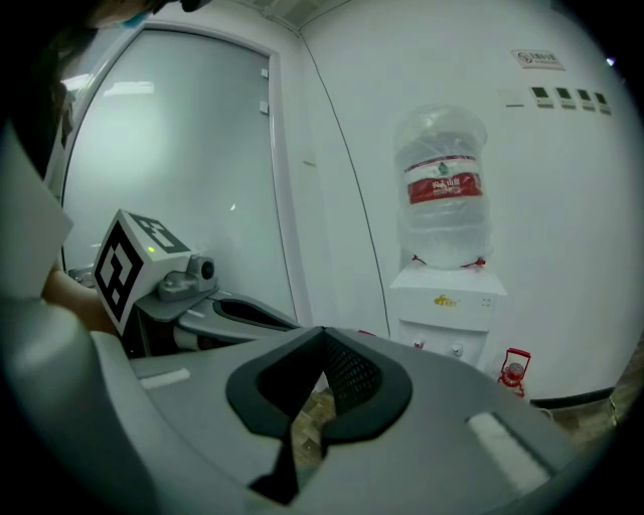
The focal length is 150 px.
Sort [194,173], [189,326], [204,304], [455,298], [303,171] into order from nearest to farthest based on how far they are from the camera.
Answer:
[189,326] → [204,304] → [455,298] → [194,173] → [303,171]

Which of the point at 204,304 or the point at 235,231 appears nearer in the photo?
the point at 204,304

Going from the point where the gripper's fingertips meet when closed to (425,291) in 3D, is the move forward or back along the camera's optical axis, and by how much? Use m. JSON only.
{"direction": "forward", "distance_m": 0.227}

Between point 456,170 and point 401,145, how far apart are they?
0.167 metres

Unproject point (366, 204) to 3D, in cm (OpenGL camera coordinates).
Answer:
(20.0, 23.7, -68.3)

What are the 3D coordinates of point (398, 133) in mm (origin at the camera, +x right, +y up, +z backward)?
(220, 359, -351)

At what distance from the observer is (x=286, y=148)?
0.691 meters

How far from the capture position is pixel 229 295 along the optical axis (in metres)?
0.141

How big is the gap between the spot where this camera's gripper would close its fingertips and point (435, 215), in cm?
38.2

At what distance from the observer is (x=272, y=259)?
0.692 m

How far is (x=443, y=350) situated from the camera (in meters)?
0.337

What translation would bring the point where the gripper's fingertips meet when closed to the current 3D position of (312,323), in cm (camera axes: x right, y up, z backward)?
(-5.8, -32.5, -68.6)

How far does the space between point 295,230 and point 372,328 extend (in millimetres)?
667

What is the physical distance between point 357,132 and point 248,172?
0.568 m

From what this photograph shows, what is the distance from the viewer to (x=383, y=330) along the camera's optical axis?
0.725 meters

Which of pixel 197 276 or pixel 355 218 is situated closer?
pixel 197 276

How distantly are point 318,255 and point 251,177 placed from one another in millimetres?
518

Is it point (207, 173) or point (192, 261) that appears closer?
point (192, 261)

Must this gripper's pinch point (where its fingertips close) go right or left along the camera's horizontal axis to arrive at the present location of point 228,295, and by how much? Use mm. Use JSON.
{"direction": "left", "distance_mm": 92}

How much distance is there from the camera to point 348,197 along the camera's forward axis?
739 mm

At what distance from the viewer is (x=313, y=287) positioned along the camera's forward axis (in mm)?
799

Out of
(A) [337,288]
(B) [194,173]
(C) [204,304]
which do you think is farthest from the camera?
(A) [337,288]

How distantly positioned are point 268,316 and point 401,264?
2.055 ft

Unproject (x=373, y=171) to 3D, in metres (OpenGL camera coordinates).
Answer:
(0.226, 0.381, -0.626)

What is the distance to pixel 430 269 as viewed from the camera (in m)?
0.406

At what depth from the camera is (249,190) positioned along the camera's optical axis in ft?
2.022

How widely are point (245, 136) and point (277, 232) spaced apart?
1.688 ft
